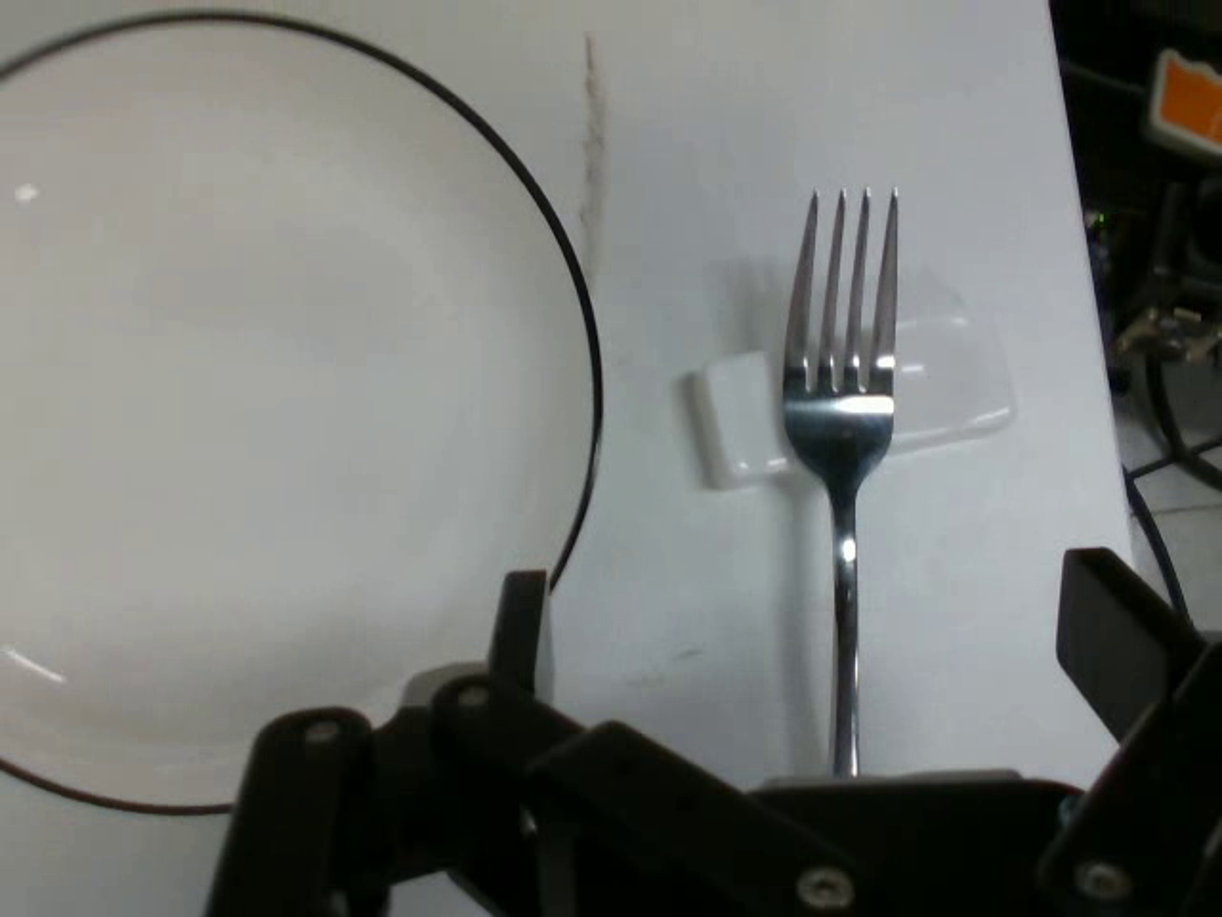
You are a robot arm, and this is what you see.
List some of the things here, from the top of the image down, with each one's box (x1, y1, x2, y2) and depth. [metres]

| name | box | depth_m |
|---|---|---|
| white plate | [0, 17, 601, 810] | 0.296 |
| silver metal fork | [781, 189, 897, 776] | 0.290 |

